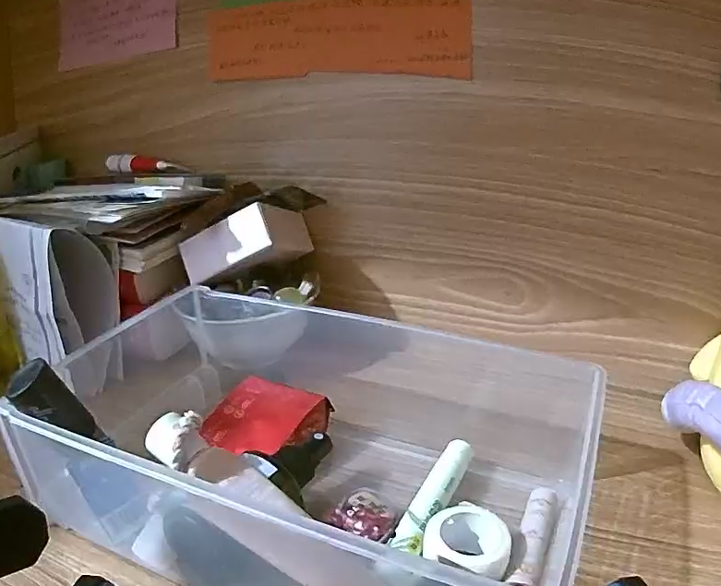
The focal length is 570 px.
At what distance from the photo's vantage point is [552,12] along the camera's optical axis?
33.2 centimetres

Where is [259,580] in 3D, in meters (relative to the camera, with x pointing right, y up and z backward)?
(-0.038, -0.106, -0.191)

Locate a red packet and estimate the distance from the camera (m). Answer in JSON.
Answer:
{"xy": [262, 413], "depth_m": 0.309}

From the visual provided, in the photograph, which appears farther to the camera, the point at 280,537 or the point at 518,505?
the point at 518,505

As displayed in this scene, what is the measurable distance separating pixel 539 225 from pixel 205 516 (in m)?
0.295

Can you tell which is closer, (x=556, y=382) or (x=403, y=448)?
(x=556, y=382)

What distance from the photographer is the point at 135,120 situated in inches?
18.69

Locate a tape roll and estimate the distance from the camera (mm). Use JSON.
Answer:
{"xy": [464, 538], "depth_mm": 231}

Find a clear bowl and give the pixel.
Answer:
(237, 328)

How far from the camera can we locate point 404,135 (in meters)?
0.399

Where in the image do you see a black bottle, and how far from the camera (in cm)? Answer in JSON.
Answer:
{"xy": [50, 393], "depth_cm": 23.2}

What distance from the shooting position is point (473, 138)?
0.382 metres

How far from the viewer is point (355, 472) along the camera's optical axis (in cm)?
30.5

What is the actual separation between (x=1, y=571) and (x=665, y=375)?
1.351 ft

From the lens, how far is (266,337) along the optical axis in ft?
1.143

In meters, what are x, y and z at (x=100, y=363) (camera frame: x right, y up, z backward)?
(-0.143, -0.033, -0.289)

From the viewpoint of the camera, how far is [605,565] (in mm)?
235

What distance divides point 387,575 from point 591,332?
0.942 ft

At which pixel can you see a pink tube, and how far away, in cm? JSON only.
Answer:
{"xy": [539, 538], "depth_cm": 23.2}

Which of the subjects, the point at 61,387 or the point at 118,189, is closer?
the point at 61,387

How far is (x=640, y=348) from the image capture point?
37.8 centimetres

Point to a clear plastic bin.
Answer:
(584,478)

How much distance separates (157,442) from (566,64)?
1.082 feet
